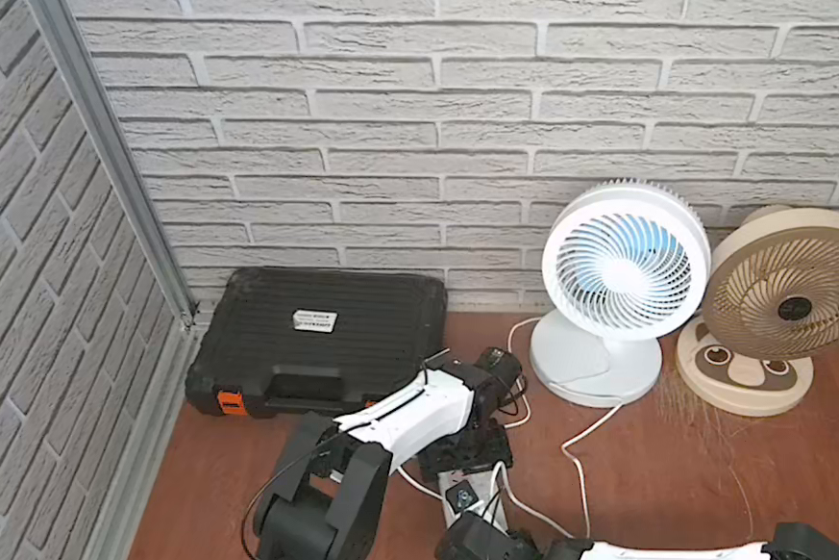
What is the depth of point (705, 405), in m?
1.106
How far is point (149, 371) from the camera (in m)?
1.162
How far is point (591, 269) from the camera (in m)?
0.924
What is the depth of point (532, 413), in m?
1.083
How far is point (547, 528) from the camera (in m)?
0.951
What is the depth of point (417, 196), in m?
1.093
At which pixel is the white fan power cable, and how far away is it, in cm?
(577, 434), 105.2 cm
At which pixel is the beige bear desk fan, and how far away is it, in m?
(790, 290), 0.921 m
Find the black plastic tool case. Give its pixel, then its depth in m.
(280, 343), 1.088 m
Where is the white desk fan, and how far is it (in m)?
(625, 266), 0.905 m
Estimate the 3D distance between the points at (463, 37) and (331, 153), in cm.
26.9
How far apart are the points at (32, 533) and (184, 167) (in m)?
0.555
